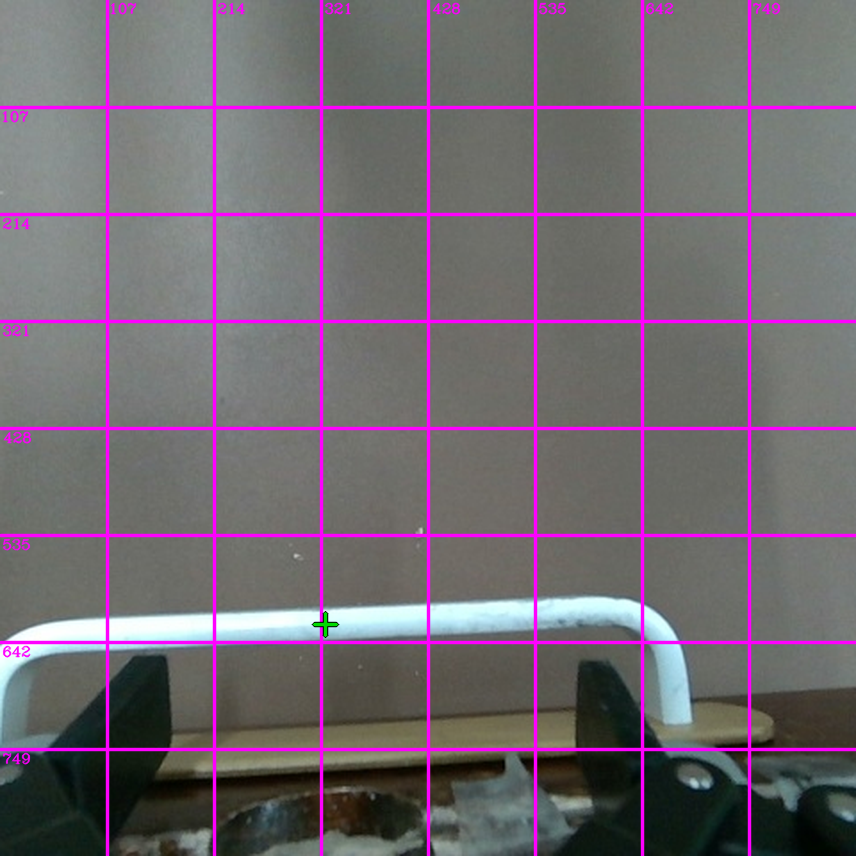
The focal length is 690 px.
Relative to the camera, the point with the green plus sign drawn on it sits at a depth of 17 centimeters.
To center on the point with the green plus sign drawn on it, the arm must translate left.
